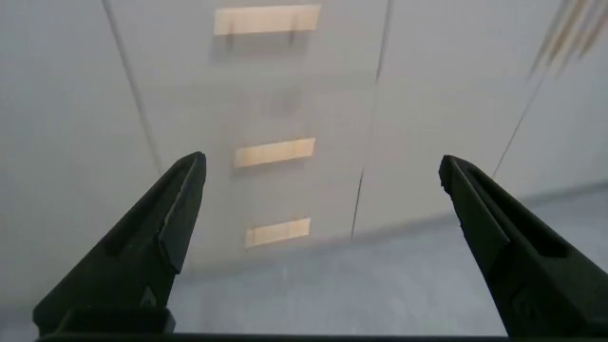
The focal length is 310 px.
What is the distance between the camera and the point at [150, 133]?
50.1 cm.

The point at [122, 129] closer than 100 cm to the lens? Return a boolean.
True

Depth of the point at [116, 278] from the viewer?
6.7 cm.

does the point at [517, 47] sit closer to the lens than the point at [346, 55] does
Return a boolean.
False

How much distance separates the camera from the point at [292, 22]?
46.5 cm.

Guess how far the point at [60, 95] is from the lens.
42.9 cm.

What's the straight distance from the point at [150, 133] over to the point at [116, 278]?
48.8 cm.

